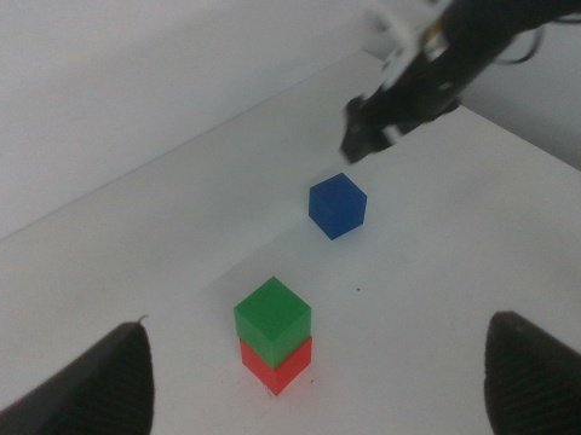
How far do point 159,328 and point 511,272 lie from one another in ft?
1.339

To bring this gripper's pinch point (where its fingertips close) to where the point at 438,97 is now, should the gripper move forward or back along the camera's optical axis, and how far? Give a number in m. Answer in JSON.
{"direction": "forward", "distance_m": 0.338}

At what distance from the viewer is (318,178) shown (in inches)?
29.71

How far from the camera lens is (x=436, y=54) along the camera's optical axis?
423mm

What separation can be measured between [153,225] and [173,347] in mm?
184

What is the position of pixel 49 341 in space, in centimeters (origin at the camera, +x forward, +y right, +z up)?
(59.1, -25.7, -13.2)

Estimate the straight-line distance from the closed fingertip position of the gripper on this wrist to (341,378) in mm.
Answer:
461

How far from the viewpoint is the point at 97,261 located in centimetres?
66.5

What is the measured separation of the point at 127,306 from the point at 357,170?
35.1cm

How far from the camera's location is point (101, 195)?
2.431ft

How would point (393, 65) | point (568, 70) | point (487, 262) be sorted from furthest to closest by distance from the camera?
point (568, 70), point (487, 262), point (393, 65)

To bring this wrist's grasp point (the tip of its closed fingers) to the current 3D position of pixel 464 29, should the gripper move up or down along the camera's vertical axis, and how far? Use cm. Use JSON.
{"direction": "up", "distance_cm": 16.8}

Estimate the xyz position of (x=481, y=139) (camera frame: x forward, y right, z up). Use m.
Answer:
(0.795, 0.277, 0.114)

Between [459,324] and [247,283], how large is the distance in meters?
0.242

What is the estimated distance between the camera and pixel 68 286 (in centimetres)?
63.8

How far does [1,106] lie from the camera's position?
0.594 m

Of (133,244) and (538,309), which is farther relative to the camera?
(133,244)

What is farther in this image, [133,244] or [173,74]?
[173,74]

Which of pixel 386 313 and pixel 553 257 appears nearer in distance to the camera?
pixel 386 313

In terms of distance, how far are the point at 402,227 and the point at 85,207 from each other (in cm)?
41.2

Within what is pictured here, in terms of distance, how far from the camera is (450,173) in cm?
75.1

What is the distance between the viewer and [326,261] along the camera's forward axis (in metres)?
0.659

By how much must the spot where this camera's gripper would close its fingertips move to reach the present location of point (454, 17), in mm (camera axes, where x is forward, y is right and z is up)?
(277, 112, 176)

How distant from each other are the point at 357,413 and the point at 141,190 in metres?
0.413

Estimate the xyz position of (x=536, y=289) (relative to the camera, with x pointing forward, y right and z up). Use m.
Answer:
(0.626, 0.282, -0.083)

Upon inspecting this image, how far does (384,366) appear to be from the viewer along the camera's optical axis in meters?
0.565

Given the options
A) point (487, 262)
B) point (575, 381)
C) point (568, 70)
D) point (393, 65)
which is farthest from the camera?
point (568, 70)
